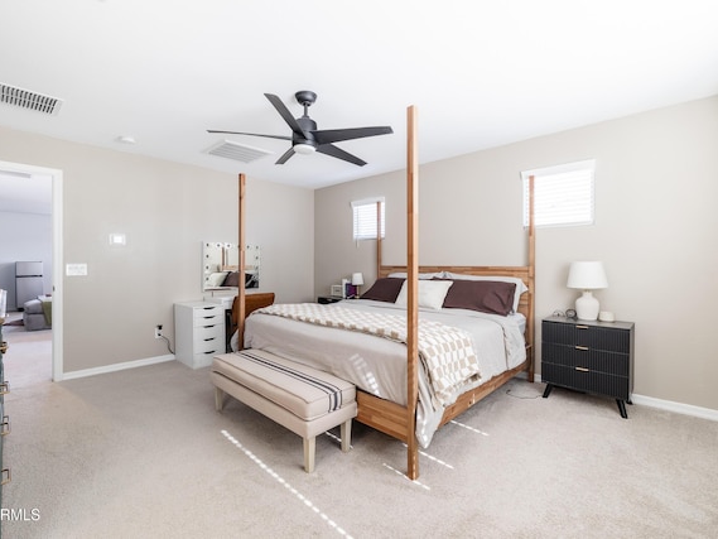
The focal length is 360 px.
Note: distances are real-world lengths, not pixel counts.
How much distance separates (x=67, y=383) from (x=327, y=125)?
359cm

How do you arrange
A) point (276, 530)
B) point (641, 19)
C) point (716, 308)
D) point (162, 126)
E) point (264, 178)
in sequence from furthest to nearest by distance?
1. point (264, 178)
2. point (162, 126)
3. point (716, 308)
4. point (641, 19)
5. point (276, 530)

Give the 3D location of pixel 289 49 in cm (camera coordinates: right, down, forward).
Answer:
(-42, -132, 216)

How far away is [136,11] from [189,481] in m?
2.51

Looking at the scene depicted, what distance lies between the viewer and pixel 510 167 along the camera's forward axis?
380 cm

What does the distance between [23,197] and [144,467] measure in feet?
23.1

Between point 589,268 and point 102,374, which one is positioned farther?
point 102,374

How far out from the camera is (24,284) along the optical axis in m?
8.16

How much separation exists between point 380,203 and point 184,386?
3247 mm

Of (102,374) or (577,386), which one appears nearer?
(577,386)

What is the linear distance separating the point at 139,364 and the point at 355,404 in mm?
3165

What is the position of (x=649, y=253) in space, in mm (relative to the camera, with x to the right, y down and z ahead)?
(2410, -138, 3029)

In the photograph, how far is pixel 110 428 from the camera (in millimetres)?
2589

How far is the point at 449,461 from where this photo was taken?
2.20 meters

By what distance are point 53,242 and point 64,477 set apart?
261 cm

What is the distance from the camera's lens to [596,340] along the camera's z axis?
2.91 meters

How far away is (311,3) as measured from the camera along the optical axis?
180 cm

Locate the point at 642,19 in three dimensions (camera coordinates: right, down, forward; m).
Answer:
(1.51, -1.33, 1.94)

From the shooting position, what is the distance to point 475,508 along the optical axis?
178 centimetres

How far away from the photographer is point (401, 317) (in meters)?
3.04

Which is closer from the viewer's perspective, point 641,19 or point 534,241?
point 641,19

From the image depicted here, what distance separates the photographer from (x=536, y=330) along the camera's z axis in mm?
3651

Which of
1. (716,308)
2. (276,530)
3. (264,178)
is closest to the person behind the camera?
(276,530)
